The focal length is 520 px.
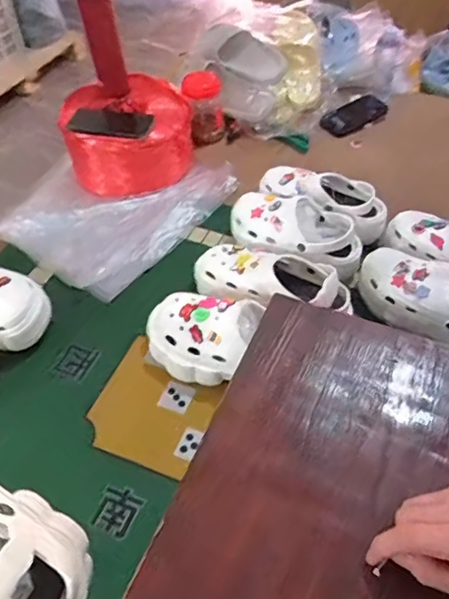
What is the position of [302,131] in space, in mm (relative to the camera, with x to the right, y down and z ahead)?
(179, -384, 1172)

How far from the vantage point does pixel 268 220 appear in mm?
904

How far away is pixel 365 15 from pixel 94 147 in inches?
32.38

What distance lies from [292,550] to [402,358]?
0.211m

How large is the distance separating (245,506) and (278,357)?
0.478ft

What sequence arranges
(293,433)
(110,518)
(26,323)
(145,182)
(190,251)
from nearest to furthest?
1. (293,433)
2. (110,518)
3. (26,323)
4. (190,251)
5. (145,182)

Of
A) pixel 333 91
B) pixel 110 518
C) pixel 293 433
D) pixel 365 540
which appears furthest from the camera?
pixel 333 91

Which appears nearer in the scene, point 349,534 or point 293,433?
point 349,534

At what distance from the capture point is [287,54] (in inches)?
48.44

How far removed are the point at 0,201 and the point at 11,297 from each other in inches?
64.50

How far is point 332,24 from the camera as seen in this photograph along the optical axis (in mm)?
1264

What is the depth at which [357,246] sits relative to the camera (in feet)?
3.003

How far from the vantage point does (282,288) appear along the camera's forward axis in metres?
0.792

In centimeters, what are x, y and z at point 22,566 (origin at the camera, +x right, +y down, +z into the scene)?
(-14.2, 18.8, 39.2)

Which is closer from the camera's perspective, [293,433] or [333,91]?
[293,433]

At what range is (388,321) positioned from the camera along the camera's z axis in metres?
0.849

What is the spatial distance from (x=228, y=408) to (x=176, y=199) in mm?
641

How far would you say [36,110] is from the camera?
255.7 centimetres

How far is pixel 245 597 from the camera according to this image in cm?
39.2

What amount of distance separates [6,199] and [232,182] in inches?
60.63

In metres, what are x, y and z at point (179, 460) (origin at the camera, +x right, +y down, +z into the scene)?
(-0.061, 0.222, 0.744)

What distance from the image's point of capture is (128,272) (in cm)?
94.7

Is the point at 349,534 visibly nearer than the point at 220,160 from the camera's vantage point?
Yes
